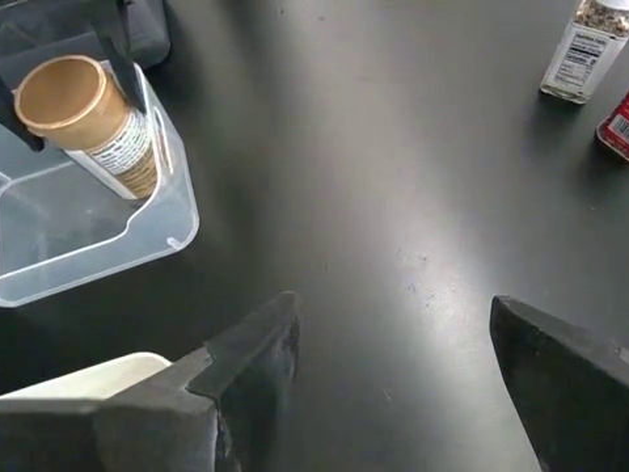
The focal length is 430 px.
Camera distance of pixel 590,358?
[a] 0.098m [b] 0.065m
b

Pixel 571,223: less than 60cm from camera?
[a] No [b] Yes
b

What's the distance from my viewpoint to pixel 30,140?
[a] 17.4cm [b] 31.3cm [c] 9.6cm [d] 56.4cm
b

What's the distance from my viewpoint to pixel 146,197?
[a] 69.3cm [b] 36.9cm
b

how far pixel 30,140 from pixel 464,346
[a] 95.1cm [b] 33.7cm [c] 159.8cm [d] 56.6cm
b

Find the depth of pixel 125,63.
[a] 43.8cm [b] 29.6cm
b

